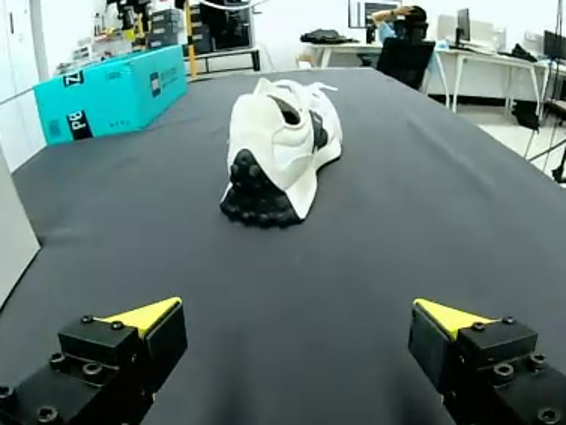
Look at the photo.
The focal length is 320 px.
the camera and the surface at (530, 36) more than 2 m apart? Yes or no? Yes
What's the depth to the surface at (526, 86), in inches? 124.4 in
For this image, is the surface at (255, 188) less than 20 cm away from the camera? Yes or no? No
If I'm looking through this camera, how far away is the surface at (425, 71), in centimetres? 236.7 cm
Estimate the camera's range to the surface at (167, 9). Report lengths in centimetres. 242.6 cm
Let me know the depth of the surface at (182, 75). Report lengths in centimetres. 87.9 cm
